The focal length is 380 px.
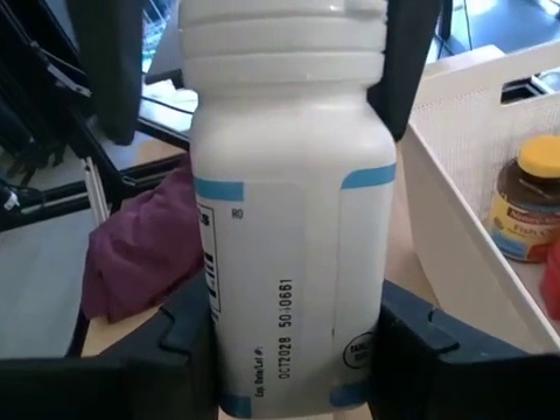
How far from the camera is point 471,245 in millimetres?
262

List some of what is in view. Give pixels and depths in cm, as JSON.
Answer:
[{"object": "amber bottle", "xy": [541, 191], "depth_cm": 39.1}, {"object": "blue-banded label", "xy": [291, 291], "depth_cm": 7.5}]

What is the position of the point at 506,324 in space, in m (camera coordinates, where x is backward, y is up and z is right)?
(-0.240, -0.071, 0.139)

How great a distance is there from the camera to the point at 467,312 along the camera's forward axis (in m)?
0.328

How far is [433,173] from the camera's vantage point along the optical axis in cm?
29.7

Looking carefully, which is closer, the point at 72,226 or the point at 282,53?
the point at 282,53

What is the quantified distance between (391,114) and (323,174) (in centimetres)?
2.7

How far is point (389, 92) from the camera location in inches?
3.25

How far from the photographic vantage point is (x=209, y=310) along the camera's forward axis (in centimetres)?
7.5

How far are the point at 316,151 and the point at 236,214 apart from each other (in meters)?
0.018

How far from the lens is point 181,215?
55.6 cm

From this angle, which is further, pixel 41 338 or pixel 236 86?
pixel 41 338

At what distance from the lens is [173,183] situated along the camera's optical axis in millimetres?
618

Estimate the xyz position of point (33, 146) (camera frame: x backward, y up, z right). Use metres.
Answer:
(-3.104, 0.545, -2.110)

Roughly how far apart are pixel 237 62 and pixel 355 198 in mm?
32

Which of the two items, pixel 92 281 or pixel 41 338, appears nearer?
pixel 92 281

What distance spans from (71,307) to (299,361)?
6.808 feet

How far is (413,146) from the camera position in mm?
328
